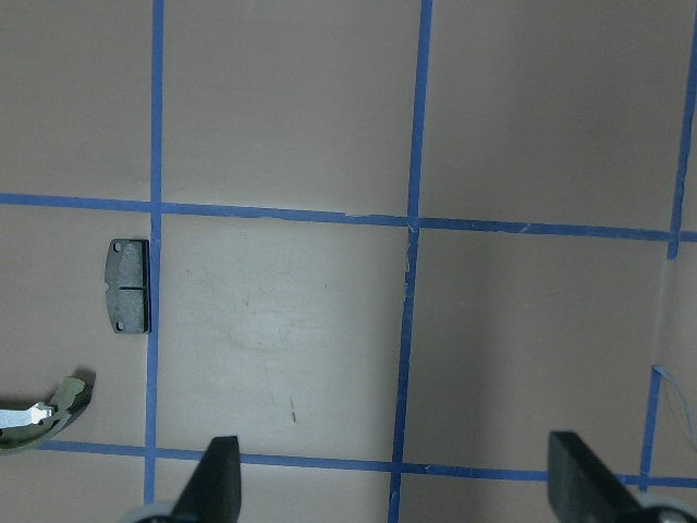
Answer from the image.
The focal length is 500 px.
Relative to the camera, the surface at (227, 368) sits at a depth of 48.5 cm.
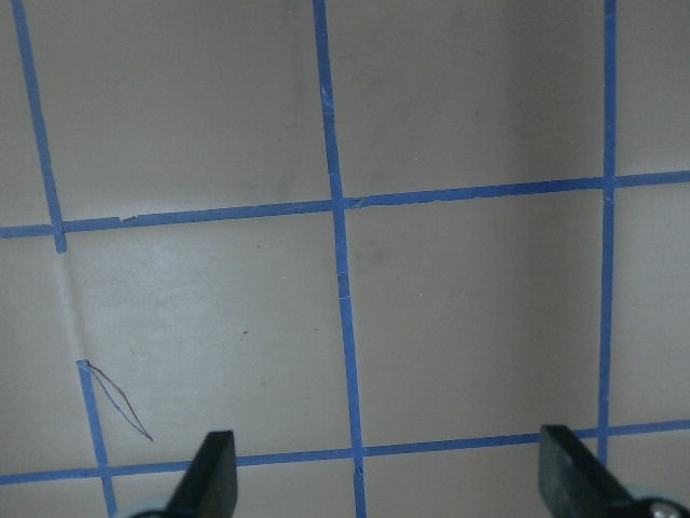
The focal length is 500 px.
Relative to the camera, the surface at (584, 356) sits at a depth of 46.9 cm.
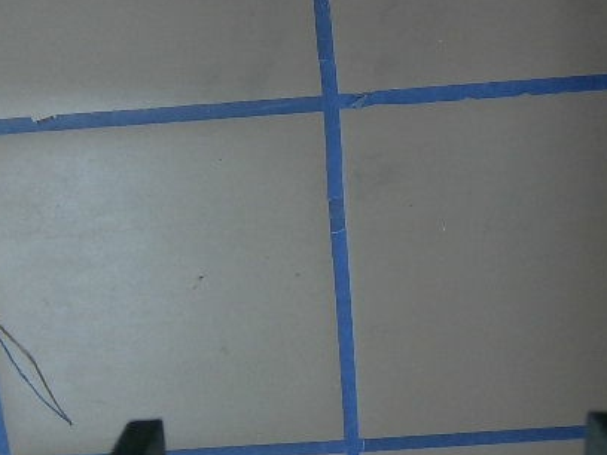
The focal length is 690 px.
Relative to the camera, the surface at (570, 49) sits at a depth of 41.9 cm.
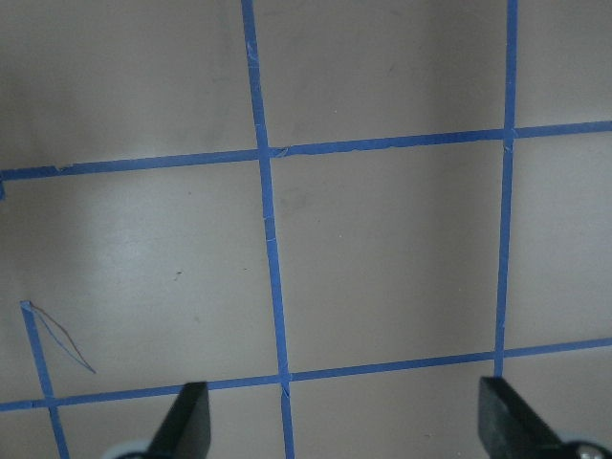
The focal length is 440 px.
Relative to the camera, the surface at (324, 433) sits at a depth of 50.1 cm.
